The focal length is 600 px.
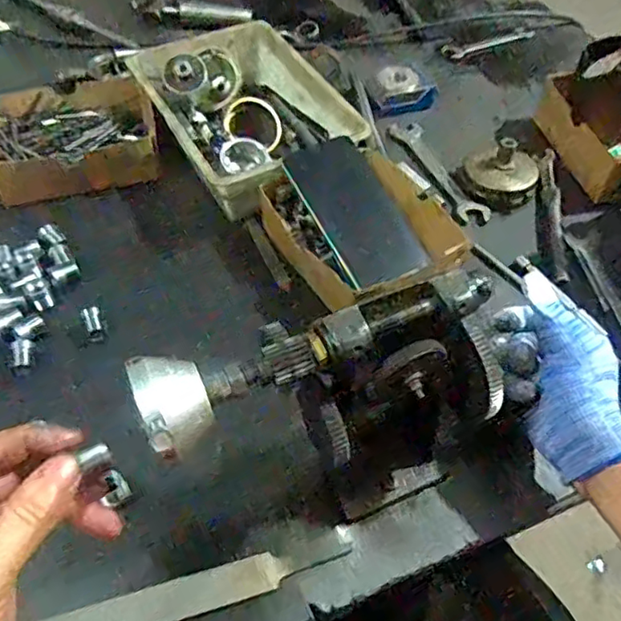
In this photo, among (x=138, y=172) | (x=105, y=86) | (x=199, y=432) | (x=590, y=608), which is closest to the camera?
(x=199, y=432)

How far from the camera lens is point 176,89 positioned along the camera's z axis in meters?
0.645

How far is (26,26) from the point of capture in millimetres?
819

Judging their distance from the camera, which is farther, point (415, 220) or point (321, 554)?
point (415, 220)

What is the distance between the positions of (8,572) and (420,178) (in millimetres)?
524

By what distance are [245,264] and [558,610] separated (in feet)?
1.278

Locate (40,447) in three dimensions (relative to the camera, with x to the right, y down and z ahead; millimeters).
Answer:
(-119, 60, 264)

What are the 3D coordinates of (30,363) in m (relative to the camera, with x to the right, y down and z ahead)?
(-0.224, 0.043, 0.480)

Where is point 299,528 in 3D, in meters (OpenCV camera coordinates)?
(-0.007, 0.148, 0.407)

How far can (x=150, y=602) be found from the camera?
375 mm

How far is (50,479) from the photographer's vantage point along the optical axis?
25.1cm

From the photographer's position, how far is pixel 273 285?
1.835 ft

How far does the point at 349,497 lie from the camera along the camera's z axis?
423 mm

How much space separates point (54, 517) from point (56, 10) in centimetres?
81.8

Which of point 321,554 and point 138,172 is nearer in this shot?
point 321,554

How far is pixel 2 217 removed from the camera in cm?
58.3

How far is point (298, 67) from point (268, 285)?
270mm

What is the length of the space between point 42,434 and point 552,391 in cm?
30.5

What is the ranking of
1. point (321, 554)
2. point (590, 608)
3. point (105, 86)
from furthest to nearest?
1. point (590, 608)
2. point (105, 86)
3. point (321, 554)

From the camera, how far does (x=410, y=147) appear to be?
68.4cm

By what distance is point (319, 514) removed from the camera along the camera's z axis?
1.359 feet

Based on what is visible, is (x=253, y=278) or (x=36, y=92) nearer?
(x=253, y=278)

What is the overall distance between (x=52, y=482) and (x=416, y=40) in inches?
31.41
